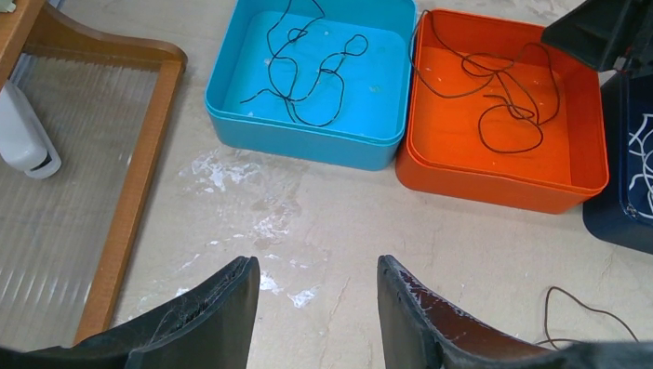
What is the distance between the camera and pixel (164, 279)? about 35.3 centimetres
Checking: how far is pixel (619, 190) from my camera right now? about 34.7 centimetres
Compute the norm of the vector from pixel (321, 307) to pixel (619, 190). about 28.6 centimetres
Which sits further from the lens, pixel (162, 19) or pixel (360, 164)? pixel (162, 19)
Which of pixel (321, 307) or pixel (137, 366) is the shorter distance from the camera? pixel (137, 366)
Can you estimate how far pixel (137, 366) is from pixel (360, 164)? about 34.6 centimetres
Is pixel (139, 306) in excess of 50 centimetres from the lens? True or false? false
